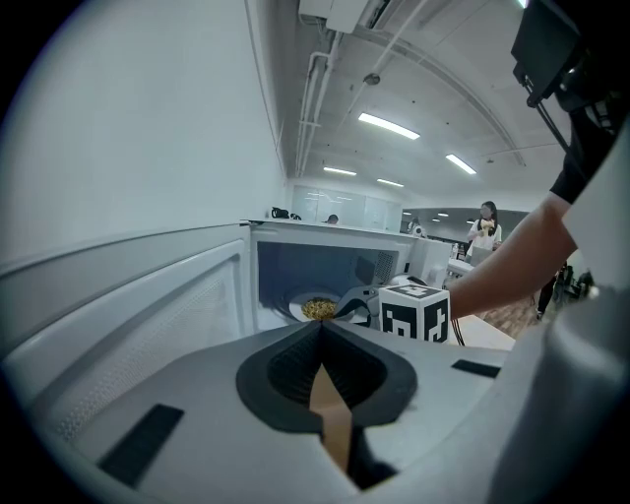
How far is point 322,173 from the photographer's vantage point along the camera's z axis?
474.7 centimetres

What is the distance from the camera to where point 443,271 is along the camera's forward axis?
0.272 metres

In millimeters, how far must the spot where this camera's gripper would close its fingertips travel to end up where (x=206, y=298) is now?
122

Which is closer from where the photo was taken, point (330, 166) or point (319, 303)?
point (319, 303)

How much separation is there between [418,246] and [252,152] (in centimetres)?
139.9

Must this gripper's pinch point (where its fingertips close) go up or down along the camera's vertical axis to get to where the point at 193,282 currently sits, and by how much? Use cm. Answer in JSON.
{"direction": "up", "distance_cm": 2.6}

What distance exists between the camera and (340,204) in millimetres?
4971

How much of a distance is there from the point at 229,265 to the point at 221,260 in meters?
0.043

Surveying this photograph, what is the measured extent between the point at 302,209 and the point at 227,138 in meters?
4.432

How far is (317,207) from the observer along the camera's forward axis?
4976 millimetres

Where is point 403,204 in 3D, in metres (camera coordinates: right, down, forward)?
(3.236, -1.728, 4.985)

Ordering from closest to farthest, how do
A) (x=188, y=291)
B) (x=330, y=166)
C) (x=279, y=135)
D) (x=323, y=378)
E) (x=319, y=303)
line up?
(x=188, y=291) → (x=323, y=378) → (x=319, y=303) → (x=279, y=135) → (x=330, y=166)

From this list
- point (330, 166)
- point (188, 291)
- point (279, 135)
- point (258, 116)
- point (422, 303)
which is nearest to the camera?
point (188, 291)

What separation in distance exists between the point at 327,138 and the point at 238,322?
4786 mm

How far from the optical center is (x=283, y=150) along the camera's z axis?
2.897 meters

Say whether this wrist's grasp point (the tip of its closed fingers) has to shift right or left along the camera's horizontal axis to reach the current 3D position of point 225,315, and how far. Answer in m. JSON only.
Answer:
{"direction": "left", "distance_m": 0.129}

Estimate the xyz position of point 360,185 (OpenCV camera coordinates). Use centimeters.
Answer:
(154.6, -227.6, 486.1)

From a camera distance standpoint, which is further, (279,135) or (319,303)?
(279,135)

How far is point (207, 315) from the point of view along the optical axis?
128 mm

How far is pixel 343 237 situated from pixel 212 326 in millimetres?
233

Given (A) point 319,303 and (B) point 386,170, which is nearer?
(A) point 319,303

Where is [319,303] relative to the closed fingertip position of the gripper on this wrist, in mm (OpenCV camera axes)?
(-1, 76, 236)

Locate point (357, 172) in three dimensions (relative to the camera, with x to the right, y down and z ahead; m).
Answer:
(1.391, -2.630, 4.605)

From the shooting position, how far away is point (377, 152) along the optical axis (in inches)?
152.93

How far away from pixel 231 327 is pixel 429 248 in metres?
0.378

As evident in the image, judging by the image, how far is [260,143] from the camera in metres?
1.246

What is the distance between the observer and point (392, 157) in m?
3.950
